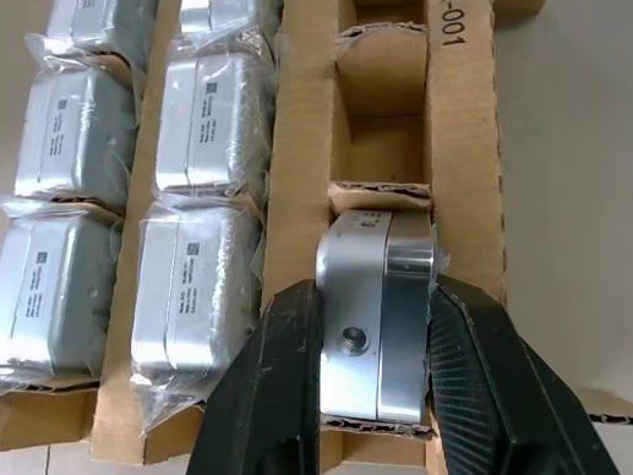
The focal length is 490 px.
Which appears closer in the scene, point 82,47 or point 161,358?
point 161,358

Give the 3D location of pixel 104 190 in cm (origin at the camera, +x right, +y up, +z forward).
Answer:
(-5.9, 1.3, 13.7)

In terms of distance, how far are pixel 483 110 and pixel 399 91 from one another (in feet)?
0.10

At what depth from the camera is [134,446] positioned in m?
0.12

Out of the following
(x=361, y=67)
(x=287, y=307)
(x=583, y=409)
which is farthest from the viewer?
(x=361, y=67)

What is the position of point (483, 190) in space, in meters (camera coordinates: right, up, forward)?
(0.042, 0.012, 0.121)

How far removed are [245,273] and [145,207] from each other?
0.04 meters

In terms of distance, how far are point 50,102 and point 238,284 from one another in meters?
0.08

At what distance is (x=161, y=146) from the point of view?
13.2 centimetres

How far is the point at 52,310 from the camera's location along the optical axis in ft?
0.40

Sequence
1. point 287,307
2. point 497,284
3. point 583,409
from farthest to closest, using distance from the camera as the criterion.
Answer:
point 497,284
point 287,307
point 583,409

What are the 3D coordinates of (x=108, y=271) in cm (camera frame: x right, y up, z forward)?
(-5.7, -0.9, 13.5)

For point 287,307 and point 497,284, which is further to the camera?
point 497,284

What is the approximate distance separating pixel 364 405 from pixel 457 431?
0.02 meters

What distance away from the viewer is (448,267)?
0.12m

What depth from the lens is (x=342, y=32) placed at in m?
0.15

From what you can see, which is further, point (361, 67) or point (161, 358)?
point (361, 67)

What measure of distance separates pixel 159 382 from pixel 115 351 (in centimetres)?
2.1

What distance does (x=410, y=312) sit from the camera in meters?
0.09

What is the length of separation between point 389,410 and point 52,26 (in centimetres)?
15.1

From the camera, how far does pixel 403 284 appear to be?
0.09 m

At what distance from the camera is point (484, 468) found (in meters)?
0.06

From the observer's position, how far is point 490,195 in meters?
0.12
